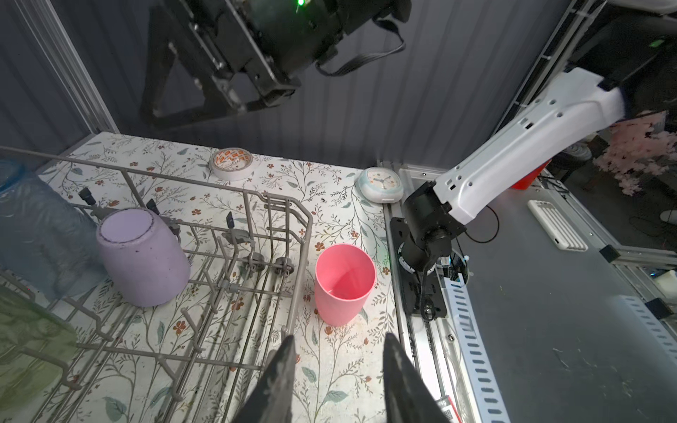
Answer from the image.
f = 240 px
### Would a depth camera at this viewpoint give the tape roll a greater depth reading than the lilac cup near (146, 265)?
yes

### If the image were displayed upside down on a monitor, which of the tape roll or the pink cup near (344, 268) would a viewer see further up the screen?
the pink cup

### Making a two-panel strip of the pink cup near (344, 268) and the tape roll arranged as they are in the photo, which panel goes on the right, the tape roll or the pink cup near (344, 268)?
the pink cup

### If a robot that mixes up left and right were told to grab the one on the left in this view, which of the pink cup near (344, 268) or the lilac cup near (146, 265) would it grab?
the pink cup

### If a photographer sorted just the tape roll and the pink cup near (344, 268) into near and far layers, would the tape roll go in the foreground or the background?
the background

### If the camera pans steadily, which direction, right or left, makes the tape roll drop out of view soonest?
right

